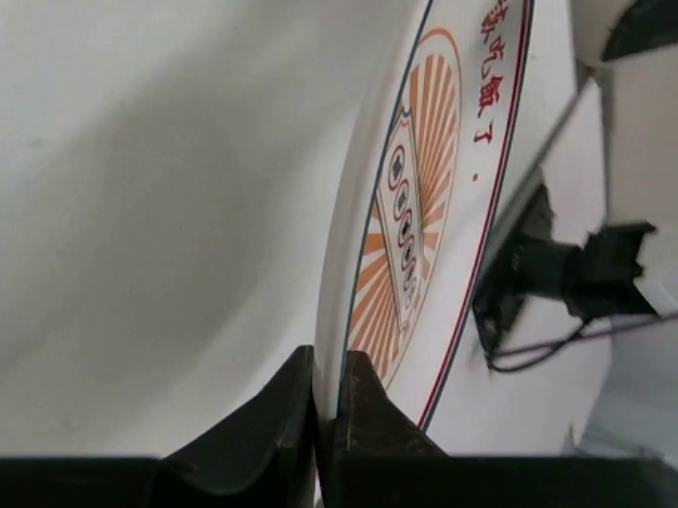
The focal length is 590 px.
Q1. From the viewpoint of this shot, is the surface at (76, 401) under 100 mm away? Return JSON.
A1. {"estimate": false}

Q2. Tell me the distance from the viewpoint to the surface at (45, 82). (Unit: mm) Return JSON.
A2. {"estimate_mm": 231}

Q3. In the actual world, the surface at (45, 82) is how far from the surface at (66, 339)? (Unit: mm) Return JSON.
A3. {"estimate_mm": 104}

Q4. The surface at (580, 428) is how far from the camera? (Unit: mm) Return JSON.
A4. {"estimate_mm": 1009}

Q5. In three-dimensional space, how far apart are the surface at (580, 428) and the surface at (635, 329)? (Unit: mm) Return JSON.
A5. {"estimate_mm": 233}

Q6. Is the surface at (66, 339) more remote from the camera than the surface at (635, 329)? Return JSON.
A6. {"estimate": false}

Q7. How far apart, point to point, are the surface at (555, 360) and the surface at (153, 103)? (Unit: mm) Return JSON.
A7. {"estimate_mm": 704}

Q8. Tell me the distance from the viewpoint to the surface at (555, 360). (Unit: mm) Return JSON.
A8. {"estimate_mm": 812}

